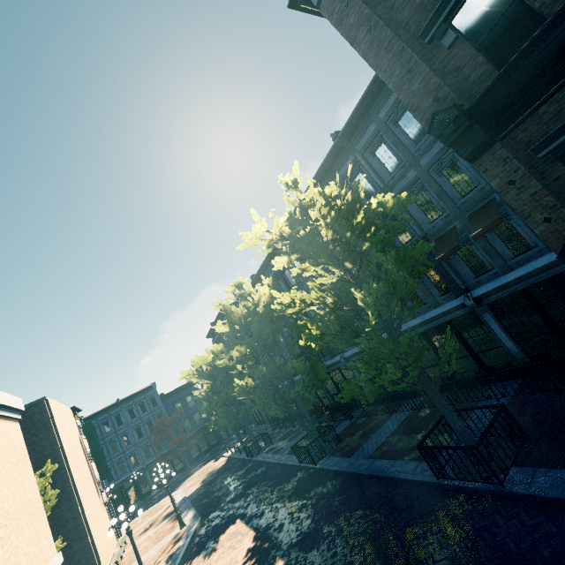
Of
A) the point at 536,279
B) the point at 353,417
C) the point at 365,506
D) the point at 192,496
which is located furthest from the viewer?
the point at 192,496

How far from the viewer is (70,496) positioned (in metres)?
17.8

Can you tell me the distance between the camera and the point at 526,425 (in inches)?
337

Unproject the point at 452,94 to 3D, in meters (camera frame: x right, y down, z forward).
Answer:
(4.23, -4.69, 7.03)

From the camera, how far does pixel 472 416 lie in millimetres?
10680

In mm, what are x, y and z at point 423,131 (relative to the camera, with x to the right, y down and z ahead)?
(5911, -6319, 11859)

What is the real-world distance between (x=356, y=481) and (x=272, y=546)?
3906mm

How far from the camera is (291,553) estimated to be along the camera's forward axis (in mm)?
9516

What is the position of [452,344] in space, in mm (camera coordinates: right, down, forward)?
(4458, 1633, 7410)

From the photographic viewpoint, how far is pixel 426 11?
7109mm

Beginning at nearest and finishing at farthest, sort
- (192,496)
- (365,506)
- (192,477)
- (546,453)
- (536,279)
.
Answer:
1. (546,453)
2. (365,506)
3. (536,279)
4. (192,496)
5. (192,477)

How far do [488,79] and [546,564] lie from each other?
9.92 metres

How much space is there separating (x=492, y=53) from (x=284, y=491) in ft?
60.7

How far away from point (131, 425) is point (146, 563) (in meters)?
30.3

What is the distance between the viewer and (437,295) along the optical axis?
44.8 ft

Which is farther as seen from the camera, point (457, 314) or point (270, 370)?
point (270, 370)

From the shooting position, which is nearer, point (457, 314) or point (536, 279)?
point (536, 279)

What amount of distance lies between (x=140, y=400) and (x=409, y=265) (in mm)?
47255

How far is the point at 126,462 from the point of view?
130ft

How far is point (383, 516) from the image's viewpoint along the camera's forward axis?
8641 mm

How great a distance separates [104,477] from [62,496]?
25.3 feet

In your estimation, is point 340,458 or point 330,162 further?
point 330,162

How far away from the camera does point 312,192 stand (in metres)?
8.20
